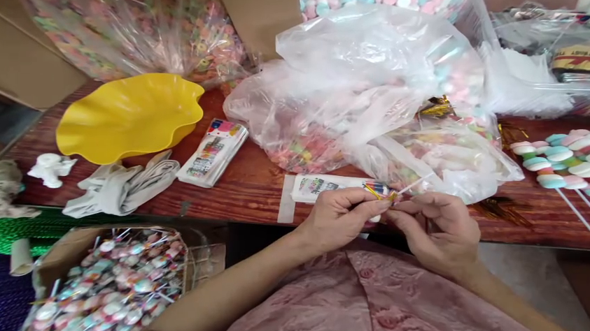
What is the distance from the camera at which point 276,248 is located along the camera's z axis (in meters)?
0.266

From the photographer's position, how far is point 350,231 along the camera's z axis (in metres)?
0.240

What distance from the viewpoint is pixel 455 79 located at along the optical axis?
34.7cm

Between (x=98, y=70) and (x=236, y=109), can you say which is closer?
(x=236, y=109)

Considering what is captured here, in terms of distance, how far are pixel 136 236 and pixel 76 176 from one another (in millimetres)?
408

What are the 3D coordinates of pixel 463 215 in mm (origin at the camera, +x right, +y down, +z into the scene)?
(167, 65, 213)

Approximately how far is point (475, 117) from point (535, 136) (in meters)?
0.130

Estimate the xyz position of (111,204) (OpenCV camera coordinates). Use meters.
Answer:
(-0.292, 0.080, 0.382)

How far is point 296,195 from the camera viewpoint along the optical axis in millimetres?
371

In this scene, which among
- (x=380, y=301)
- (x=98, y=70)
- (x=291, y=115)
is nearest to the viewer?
(x=380, y=301)

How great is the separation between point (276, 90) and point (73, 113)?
42.3cm

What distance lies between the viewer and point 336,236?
23.9 centimetres

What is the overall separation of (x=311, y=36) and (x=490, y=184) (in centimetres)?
36.9

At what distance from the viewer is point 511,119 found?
0.377 meters

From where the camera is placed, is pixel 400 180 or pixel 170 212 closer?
pixel 400 180

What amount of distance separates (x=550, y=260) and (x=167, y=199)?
4.273 feet

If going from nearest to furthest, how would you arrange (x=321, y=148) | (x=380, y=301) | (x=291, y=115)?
(x=380, y=301) → (x=291, y=115) → (x=321, y=148)

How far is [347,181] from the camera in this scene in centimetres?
36.4

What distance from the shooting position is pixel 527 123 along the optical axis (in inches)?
14.65

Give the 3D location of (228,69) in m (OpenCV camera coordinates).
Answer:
(-0.138, -0.266, 0.443)

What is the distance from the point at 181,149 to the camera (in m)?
0.457

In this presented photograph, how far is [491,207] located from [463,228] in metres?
0.170
